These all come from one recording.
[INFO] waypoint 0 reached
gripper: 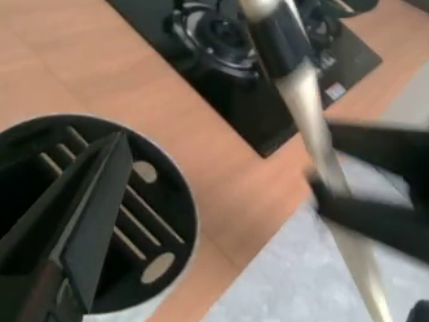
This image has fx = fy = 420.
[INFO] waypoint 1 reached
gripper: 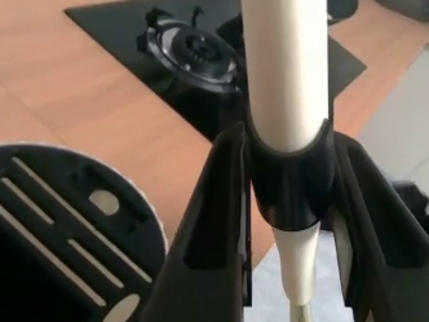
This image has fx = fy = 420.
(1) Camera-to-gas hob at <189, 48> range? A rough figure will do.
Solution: 721 mm.
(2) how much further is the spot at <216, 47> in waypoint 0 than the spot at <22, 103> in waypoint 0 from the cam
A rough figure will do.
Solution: About 196 mm.
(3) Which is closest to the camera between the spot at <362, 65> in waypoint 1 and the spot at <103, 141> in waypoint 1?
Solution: The spot at <103, 141> in waypoint 1 is nearer the lens.
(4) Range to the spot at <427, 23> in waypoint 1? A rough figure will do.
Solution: Looks like 1971 mm.
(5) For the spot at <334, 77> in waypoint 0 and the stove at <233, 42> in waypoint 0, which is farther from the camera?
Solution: I'd go with the spot at <334, 77> in waypoint 0.
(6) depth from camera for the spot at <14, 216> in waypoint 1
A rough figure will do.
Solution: I'd say 232 mm.
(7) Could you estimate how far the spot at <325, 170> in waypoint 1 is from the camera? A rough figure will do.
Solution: Depth: 99 mm.
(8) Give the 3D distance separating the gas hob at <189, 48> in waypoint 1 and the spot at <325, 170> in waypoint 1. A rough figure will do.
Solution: Looks like 655 mm.
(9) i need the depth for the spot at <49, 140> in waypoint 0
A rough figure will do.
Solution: About 283 mm.
